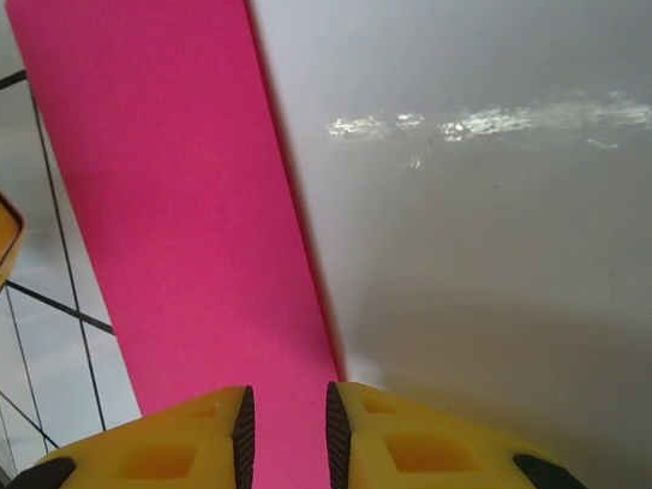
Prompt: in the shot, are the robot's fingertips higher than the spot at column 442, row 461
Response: Yes.

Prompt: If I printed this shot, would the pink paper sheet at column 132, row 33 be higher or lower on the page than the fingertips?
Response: The pink paper sheet at column 132, row 33 is higher in the shot.

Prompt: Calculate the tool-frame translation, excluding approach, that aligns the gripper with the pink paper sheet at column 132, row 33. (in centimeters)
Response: Go 4.2 centimeters to the left and 6.4 centimeters up.

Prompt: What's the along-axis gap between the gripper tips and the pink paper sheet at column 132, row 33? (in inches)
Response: 2.8 inches forward.

